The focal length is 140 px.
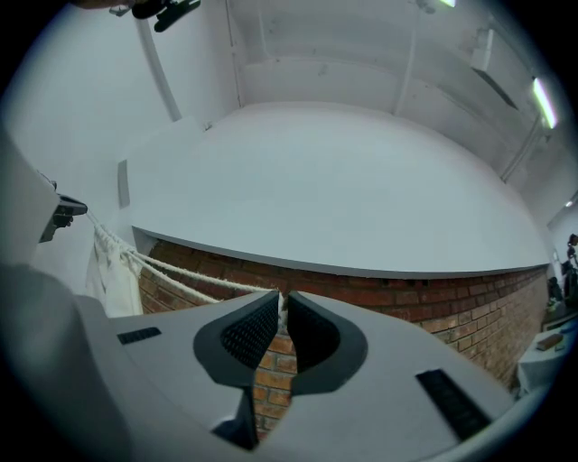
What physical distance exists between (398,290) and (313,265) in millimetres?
347

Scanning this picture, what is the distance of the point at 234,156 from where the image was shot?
57.9 cm

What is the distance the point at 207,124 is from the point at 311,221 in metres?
1.205

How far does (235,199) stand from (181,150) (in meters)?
0.667

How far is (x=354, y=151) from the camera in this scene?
1.806 feet

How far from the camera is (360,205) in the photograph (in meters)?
0.384

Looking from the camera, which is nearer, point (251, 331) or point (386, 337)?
point (386, 337)

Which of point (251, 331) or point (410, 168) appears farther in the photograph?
point (410, 168)

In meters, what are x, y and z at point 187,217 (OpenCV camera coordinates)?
(-0.345, -0.026, 0.406)

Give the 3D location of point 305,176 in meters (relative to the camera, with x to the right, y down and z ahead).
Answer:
(0.062, -0.173, 0.463)

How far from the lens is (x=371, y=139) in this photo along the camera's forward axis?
2.050 ft

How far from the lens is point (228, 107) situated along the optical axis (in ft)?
3.410

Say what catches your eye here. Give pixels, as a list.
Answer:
- bag [111, 270]

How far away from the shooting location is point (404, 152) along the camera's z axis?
55.7 cm

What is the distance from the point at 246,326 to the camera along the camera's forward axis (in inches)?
2.52

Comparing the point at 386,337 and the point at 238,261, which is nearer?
the point at 386,337

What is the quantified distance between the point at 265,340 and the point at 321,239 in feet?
0.912

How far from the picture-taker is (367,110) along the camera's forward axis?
995 millimetres
